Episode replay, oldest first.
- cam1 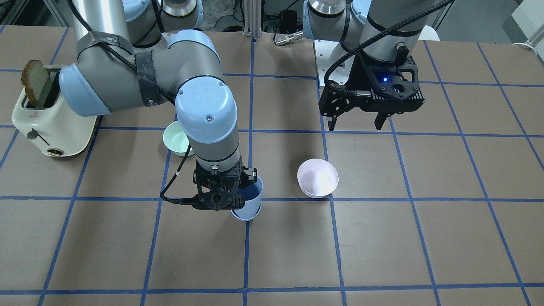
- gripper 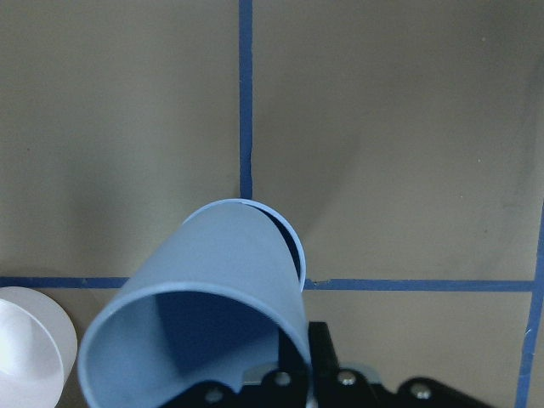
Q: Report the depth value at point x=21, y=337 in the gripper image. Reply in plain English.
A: Estimated at 342 millimeters.
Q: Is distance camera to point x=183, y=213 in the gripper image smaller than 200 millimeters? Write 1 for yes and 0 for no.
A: 0
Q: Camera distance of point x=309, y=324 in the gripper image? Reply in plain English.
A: Close to 156 millimeters.
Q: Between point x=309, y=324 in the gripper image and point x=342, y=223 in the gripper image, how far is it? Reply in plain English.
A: roughly 172 millimeters
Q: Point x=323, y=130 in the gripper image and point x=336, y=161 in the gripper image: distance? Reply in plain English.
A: About 26 millimeters, straight-line.
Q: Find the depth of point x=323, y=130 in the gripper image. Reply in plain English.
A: It's about 306 millimeters away.
